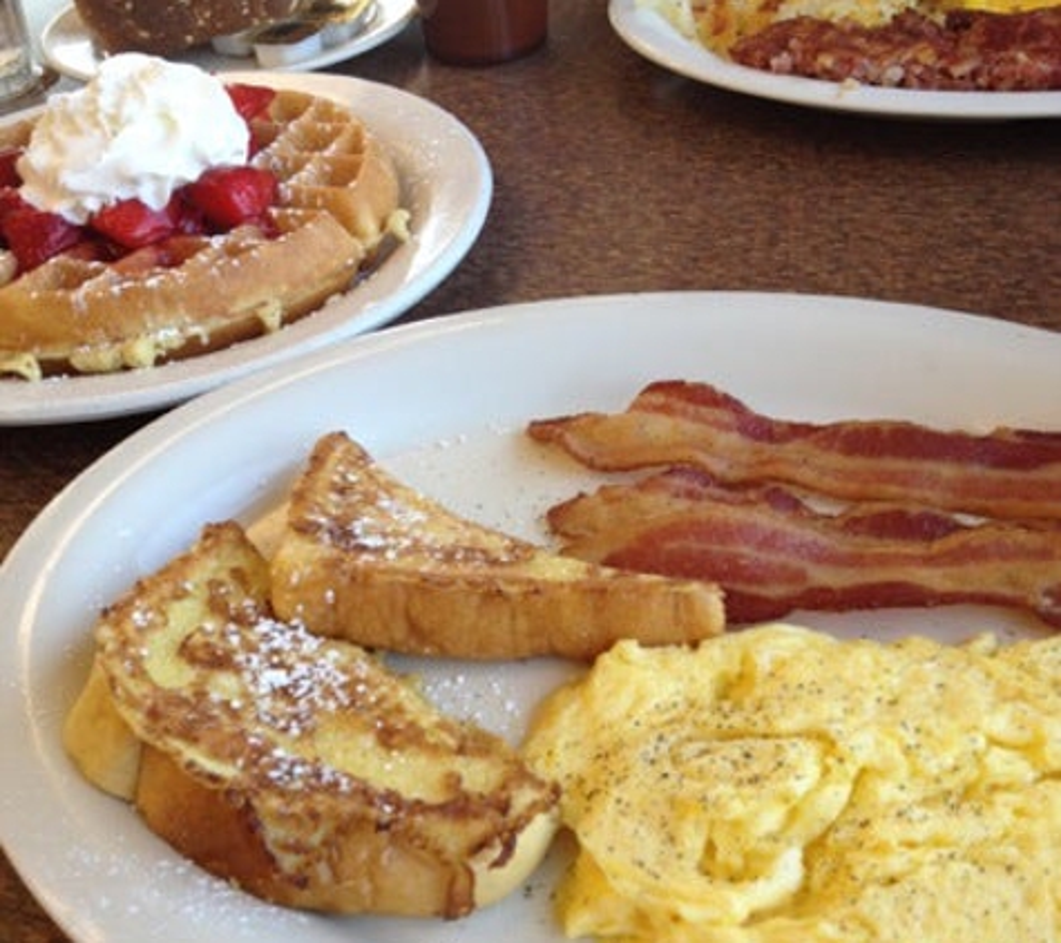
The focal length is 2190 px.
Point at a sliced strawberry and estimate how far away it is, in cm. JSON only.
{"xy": [233, 195], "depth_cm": 73.4}
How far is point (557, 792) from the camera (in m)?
0.533
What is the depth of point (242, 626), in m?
0.572
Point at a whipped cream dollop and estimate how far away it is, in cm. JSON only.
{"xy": [130, 137], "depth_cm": 71.3}
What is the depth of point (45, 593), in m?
0.585
